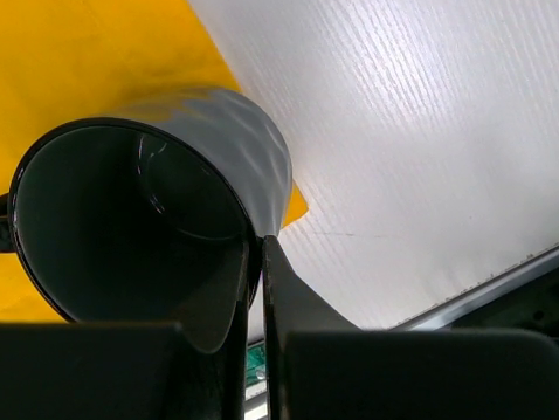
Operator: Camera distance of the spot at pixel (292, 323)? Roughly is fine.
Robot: about 8 cm
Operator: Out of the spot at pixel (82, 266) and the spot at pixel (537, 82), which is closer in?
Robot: the spot at pixel (82, 266)
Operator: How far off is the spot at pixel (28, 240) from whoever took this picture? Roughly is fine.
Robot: about 15 cm
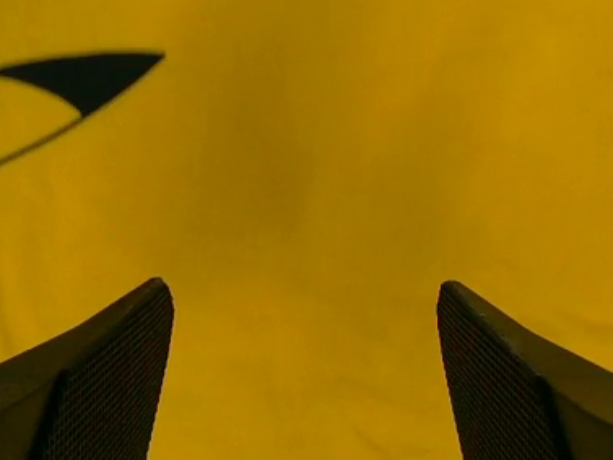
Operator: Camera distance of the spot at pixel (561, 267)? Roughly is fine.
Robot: about 25 cm
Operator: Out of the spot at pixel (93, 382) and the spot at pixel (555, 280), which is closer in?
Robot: the spot at pixel (93, 382)
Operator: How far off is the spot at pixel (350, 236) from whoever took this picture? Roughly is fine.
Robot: about 24 cm
